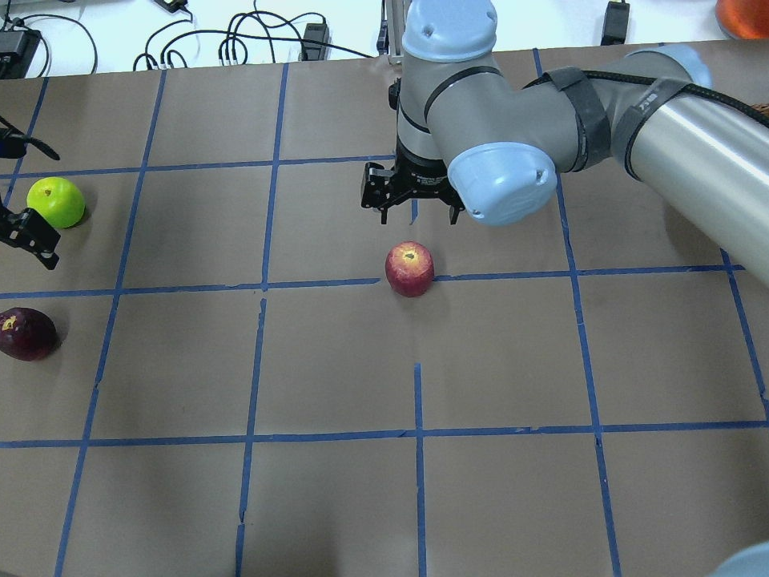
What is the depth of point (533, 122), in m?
0.432
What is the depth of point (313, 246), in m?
0.918
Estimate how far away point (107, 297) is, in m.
0.900
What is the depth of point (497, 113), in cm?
43.4
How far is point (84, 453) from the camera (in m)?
0.801
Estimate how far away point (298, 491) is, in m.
0.765
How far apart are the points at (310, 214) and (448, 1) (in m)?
0.540
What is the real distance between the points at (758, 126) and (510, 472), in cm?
53.8
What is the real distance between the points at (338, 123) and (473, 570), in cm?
76.2
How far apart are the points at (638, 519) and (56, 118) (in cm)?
120.2
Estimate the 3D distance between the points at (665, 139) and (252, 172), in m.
0.752
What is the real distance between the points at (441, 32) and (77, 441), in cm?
74.9
